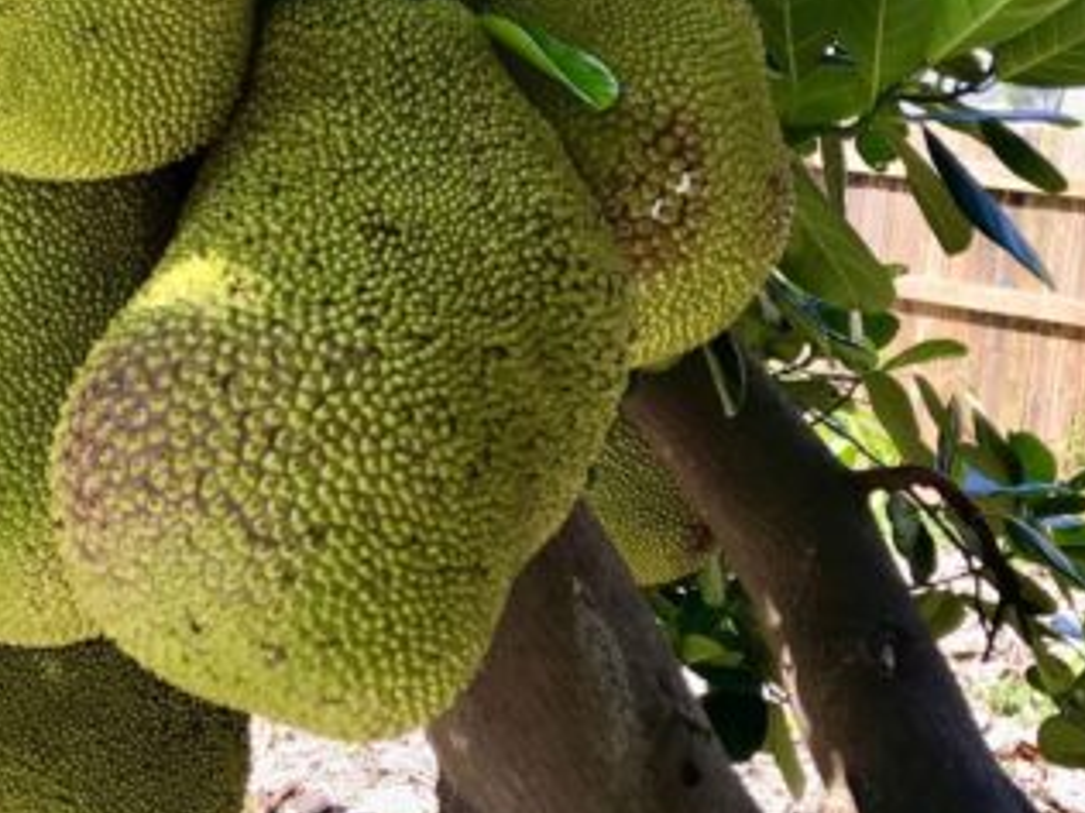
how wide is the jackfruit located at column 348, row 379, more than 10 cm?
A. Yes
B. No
A

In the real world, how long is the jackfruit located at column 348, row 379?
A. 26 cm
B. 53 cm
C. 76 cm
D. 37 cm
D

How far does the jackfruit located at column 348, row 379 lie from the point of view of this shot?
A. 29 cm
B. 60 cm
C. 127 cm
C

